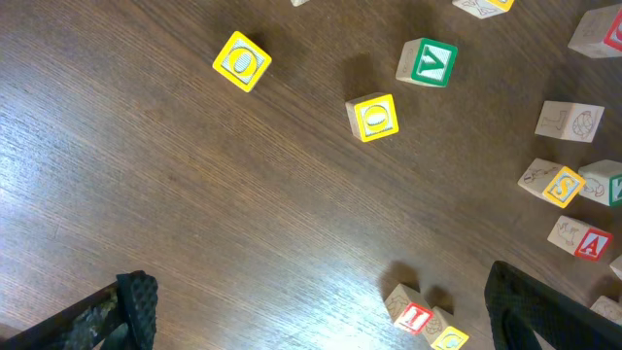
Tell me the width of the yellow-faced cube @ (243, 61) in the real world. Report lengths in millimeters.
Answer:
31
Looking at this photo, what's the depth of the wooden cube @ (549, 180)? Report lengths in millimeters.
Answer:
277
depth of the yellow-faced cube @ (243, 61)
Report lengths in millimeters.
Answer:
218
